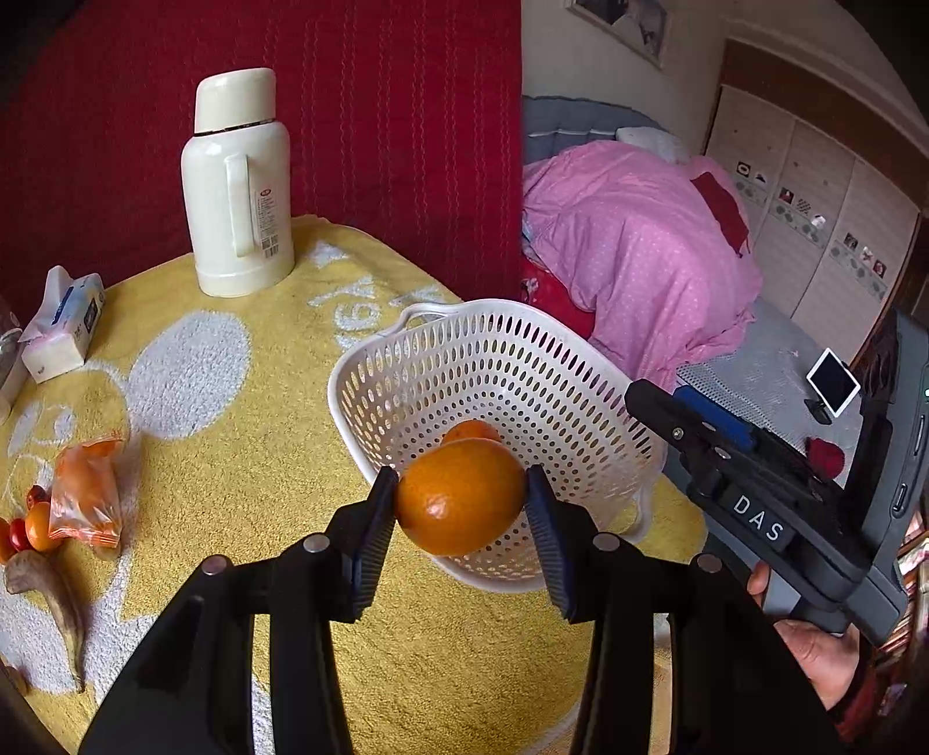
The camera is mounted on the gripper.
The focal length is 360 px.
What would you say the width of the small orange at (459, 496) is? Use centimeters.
approximately 4.2cm
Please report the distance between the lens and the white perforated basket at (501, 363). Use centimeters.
approximately 27.4cm
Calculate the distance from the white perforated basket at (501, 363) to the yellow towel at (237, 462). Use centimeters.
approximately 20.8cm
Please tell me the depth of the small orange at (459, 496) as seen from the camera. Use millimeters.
approximately 100mm
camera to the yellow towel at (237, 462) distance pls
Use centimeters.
approximately 20.4cm
